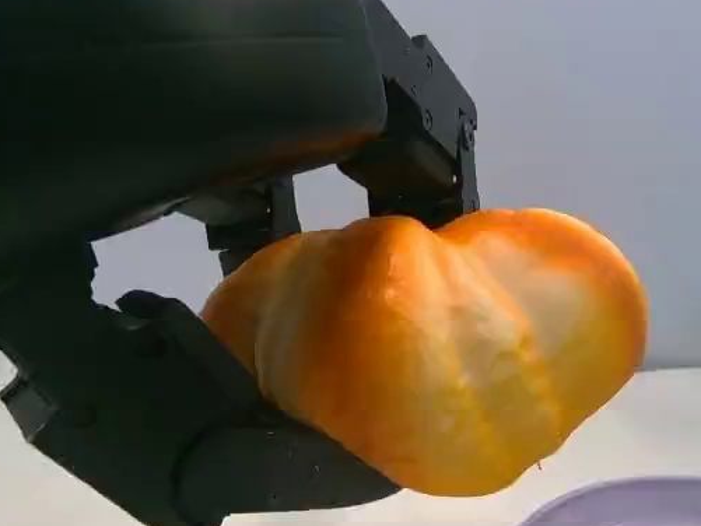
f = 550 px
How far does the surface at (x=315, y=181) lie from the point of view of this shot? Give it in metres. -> 0.444 m
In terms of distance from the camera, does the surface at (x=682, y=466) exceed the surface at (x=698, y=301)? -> no
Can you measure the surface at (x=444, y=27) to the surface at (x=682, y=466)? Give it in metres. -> 0.330 m
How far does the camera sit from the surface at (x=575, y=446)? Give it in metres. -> 0.332 m
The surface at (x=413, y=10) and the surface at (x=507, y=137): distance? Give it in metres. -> 0.115 m
